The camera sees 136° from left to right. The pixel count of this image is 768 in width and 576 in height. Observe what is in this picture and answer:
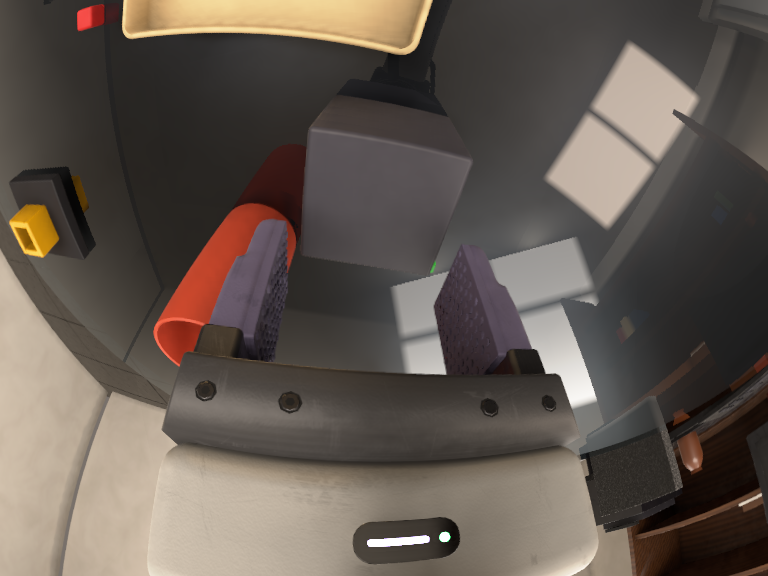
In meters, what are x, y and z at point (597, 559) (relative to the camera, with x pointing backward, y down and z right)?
(-2.046, 2.944, 2.315)

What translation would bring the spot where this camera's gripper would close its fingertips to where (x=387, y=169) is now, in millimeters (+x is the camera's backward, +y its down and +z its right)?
(17, -36, 7)

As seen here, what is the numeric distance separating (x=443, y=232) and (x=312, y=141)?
0.07m

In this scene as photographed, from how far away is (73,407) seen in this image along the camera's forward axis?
2.02m

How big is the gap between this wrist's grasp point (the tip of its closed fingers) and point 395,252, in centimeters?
1.8

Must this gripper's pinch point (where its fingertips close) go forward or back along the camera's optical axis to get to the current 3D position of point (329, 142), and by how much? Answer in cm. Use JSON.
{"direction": "back", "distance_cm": 2.4}

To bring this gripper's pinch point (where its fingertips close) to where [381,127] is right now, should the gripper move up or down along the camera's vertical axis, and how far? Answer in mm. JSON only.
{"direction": "up", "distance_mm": 54}

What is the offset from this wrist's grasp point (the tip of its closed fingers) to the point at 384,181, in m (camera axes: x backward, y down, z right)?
(0.013, -0.032, 0.006)

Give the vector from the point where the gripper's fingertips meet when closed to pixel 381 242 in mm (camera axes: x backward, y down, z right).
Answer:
(-8, -11, 5)

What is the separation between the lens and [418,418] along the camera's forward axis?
62 millimetres

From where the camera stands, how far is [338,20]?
115mm

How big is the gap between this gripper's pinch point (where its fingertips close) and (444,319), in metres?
0.04

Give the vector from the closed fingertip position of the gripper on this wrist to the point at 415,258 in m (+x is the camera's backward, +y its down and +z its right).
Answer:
(-0.014, -0.005, 0.020)

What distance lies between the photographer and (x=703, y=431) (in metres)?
1.05

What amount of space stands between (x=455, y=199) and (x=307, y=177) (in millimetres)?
58

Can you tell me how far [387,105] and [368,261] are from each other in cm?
8.0

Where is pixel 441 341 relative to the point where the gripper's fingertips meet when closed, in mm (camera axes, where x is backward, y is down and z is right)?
(-1, 31, 30)

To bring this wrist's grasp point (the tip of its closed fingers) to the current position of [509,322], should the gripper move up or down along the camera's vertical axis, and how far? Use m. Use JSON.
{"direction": "down", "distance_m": 0.019}

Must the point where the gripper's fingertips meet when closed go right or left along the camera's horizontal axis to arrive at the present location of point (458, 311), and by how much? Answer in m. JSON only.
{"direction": "right", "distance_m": 0.034}

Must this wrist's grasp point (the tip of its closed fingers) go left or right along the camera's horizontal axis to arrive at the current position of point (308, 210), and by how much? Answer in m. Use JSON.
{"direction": "left", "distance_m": 0.025}
